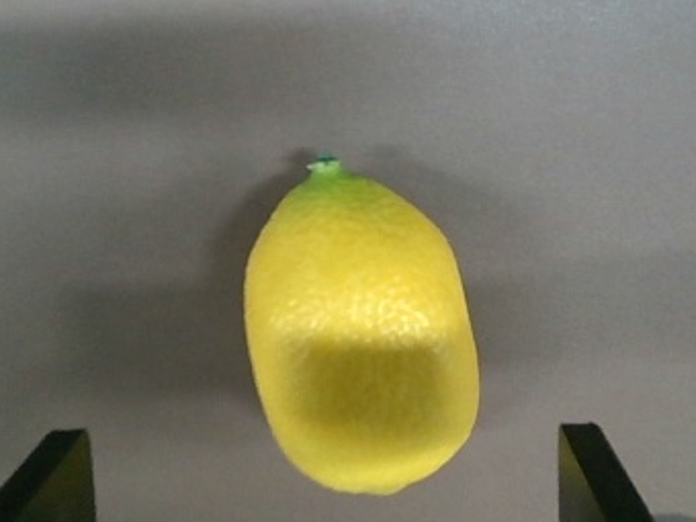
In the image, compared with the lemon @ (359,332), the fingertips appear lower.
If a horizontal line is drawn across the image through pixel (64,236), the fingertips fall below it.
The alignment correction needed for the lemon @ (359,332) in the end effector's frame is 0.6 cm right and 1.3 cm up.
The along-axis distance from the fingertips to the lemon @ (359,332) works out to 2.8 cm.
